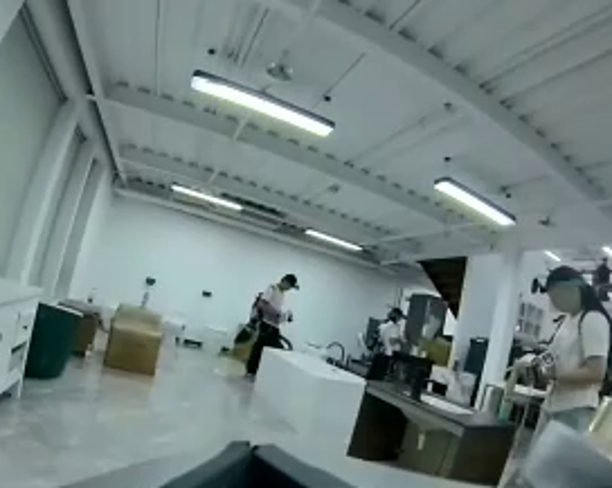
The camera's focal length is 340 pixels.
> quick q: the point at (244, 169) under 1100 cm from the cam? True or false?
True
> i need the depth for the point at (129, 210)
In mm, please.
Approximately 4124 mm.
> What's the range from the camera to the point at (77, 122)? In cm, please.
The point at (77, 122) sits about 309.0 cm away.
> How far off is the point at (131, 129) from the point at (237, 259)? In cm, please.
My estimate is 216.1 cm.
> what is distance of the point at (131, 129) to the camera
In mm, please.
Around 3747 mm.
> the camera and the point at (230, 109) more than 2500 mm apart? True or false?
True
